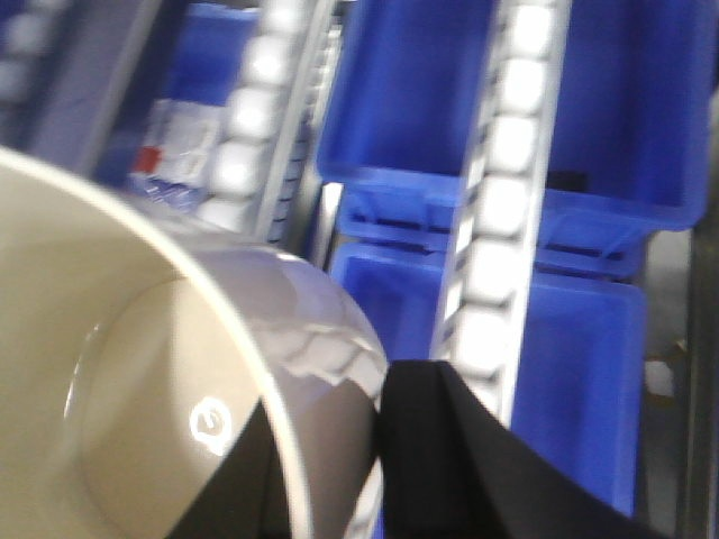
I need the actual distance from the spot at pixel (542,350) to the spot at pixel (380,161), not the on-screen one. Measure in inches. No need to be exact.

13

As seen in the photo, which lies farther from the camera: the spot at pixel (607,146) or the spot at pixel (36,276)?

spot at pixel (607,146)

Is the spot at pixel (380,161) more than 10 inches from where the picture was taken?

Yes

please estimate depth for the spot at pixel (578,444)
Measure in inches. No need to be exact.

27

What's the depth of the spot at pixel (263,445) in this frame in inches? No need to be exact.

3

